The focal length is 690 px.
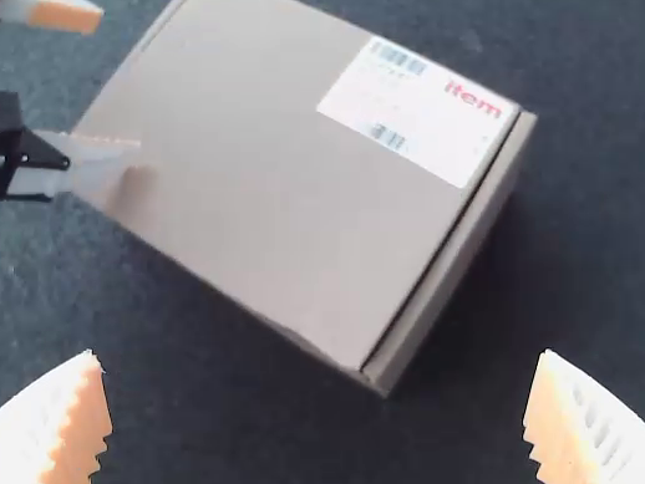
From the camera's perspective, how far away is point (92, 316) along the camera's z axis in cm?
36.0

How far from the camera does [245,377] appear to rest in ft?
1.11

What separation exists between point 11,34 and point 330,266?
341 millimetres

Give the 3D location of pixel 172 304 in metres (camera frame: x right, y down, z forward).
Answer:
(-0.079, 0.033, 0.355)

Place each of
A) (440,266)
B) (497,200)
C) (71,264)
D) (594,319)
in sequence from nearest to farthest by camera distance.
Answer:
(440,266) → (497,200) → (594,319) → (71,264)

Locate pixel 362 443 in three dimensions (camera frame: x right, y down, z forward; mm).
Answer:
(20, 97, 320)

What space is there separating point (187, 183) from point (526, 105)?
19.7 cm

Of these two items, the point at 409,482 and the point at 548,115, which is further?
the point at 548,115

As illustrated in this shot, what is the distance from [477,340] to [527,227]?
6.4 cm

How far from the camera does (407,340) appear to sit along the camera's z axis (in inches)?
9.90

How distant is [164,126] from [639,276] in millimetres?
245

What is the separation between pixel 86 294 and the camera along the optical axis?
0.36 meters

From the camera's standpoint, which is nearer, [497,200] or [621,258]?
[497,200]

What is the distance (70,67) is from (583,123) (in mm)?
321

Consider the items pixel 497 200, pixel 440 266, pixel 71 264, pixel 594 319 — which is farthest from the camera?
pixel 71 264

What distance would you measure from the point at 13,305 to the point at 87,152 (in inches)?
6.15

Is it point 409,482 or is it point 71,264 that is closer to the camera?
point 409,482

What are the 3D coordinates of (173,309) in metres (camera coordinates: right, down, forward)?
(-0.078, 0.035, 0.354)

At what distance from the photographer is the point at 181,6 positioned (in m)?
0.30

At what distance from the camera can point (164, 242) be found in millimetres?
263

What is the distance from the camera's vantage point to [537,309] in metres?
0.33

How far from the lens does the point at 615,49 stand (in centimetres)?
36.2

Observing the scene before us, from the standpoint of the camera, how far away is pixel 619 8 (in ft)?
1.22
